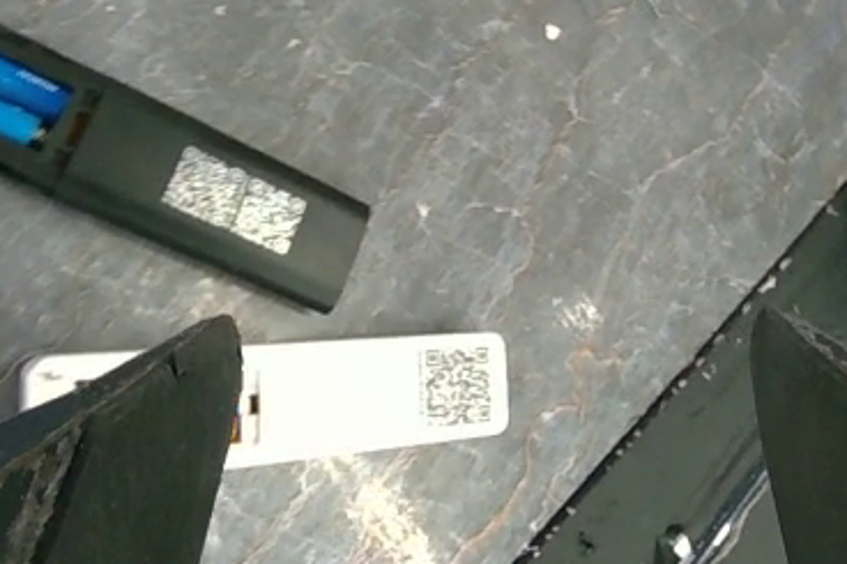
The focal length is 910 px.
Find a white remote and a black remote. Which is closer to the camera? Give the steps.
White remote: pixel (364, 394), depth ≈ 28.3 cm
Black remote: pixel (100, 157), depth ≈ 25.4 cm
Depths: 25.4 < 28.3
Closer to the camera: black remote
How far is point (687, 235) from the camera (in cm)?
40.0
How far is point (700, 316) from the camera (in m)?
0.398
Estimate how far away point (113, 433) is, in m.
0.100
